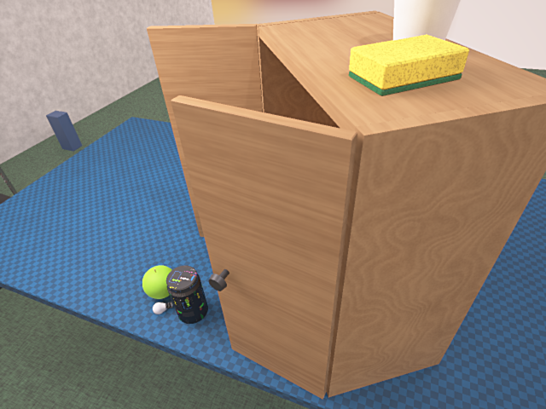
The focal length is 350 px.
Measured from the camera, the closer of point (95, 368) and the sponge @ (407, 64) is the sponge @ (407, 64).
The vector from the sponge @ (407, 64) to the jar @ (187, 294) has a length of 55 centimetres.
The jar @ (187, 294) has a depth from the camera of 67 centimetres.
The camera sees point (231, 325) at a depth of 62 centimetres.
